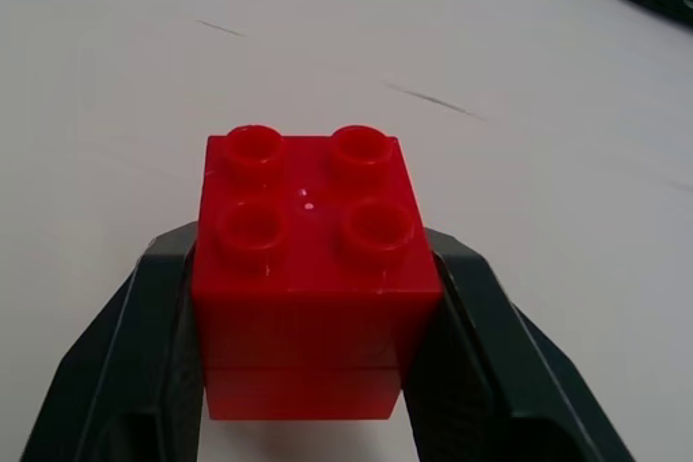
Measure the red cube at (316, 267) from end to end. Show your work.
Physical size: about 4.6 cm
Edges: (316, 136), (316, 416)
Apparent size = 416 - 136 = 280 px
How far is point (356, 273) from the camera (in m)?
0.069
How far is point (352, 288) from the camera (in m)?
0.067
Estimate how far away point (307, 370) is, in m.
0.079
